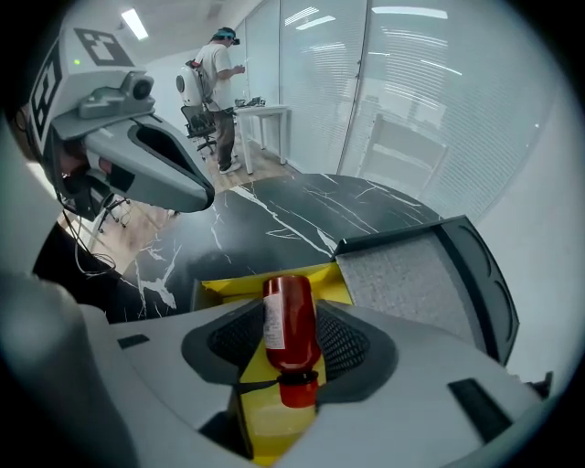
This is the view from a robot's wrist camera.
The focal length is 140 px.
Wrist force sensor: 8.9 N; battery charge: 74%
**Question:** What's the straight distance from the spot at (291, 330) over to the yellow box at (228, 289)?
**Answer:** The spot at (291, 330) and the yellow box at (228, 289) are 3 inches apart.

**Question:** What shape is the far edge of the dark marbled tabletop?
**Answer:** Curved and rounded

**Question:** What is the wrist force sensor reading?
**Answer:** 8.9 N

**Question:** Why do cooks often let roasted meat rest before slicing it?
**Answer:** So it keeps its juices

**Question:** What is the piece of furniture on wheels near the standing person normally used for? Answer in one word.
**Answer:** Sitting

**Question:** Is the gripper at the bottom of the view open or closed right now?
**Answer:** Closed around an object

